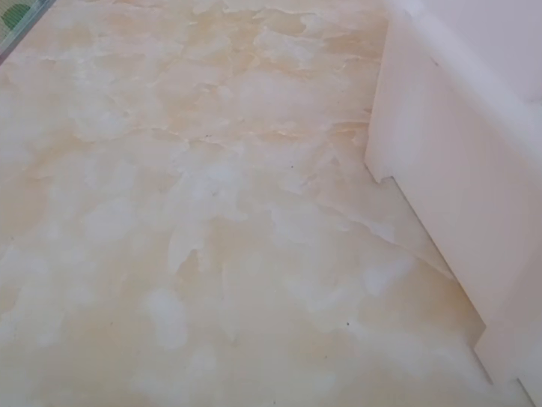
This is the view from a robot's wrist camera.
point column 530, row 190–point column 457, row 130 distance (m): 0.034
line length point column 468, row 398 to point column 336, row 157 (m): 0.113
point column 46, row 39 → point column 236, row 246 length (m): 0.207
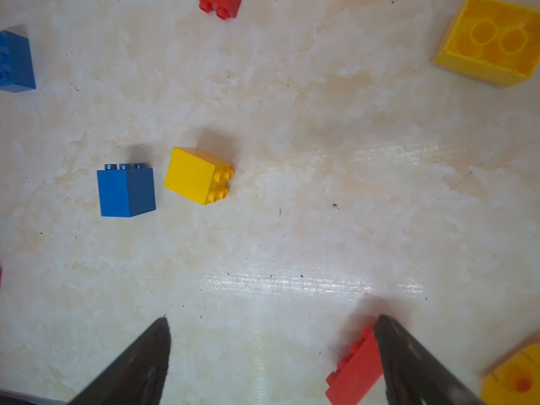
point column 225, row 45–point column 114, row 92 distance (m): 0.121
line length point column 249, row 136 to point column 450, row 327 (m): 0.208
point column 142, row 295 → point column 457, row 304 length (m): 0.285
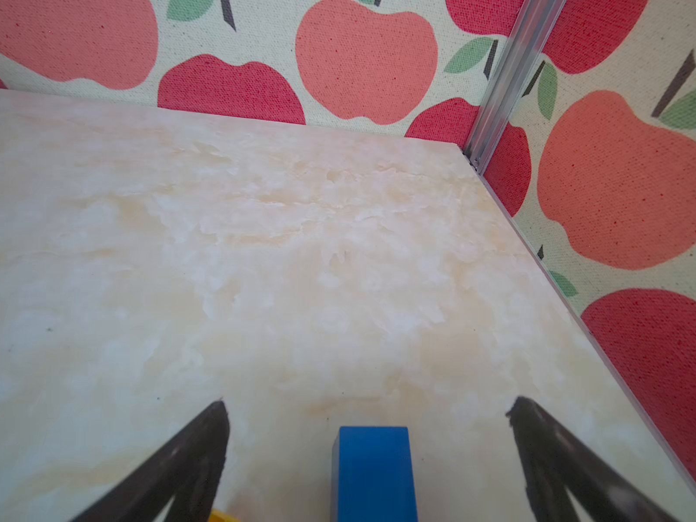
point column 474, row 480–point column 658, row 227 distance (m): 0.251
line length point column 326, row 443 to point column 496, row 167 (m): 0.438
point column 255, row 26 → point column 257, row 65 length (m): 0.038
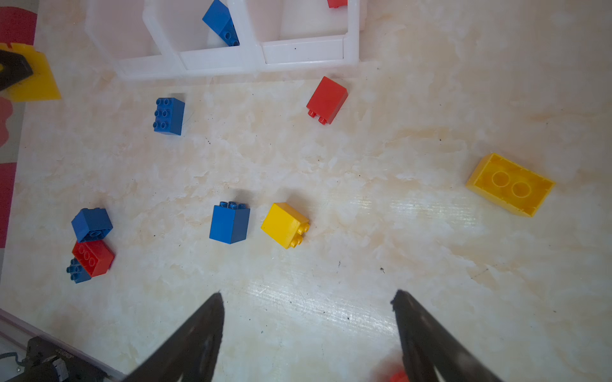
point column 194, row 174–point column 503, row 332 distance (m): 0.391
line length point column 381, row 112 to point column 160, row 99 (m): 0.311
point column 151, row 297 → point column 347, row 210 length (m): 0.324
